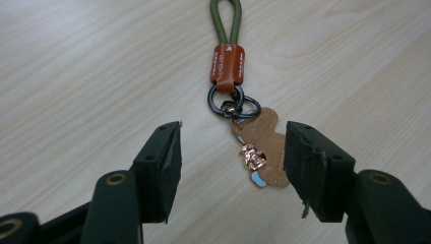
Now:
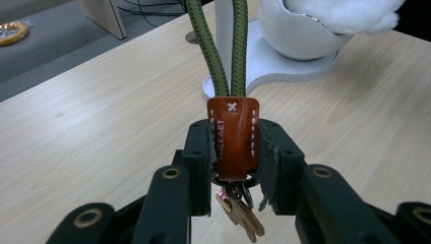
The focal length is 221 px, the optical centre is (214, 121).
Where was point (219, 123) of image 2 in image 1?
moved
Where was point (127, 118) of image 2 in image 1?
out of view
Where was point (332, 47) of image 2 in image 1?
out of view
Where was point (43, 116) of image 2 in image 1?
out of view
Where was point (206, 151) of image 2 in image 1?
on the gripper
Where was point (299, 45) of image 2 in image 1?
out of view
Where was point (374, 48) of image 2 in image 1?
out of view
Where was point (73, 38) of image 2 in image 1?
out of view
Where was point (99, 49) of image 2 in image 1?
out of view
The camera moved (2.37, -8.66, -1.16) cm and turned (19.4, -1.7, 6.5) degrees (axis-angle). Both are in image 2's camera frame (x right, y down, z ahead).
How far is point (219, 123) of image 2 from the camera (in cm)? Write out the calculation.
In image 1: it moved, so can't triangulate
Depth ≈ 8.8 cm
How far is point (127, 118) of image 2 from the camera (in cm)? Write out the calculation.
In image 1: out of view, so can't triangulate
Depth ≈ 28.1 cm
